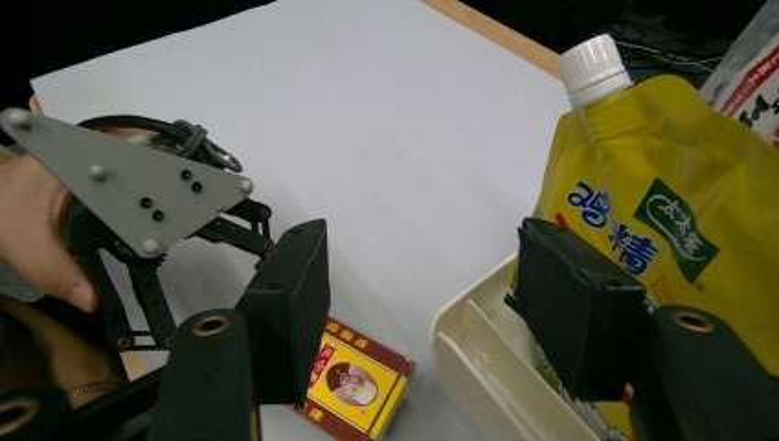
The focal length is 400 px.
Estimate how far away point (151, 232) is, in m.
0.173
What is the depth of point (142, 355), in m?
0.287
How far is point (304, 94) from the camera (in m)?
0.466
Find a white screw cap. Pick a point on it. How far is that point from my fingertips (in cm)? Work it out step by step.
Where the fingertips would meet: pixel (420, 243), depth ≈ 11.2 cm
White screw cap: pixel (596, 78), depth ≈ 14.5 cm
Ahead = object depth - fingertip depth = 14.5 - 11.2 = 3.3 cm
Right of the fingertips ≈ 6.7 cm
Down from the fingertips ≈ -5.8 cm
Distance = √(ahead² + right² + down²) = √(3.3² + 6.7² + (-5.8)²) = 9.5 cm
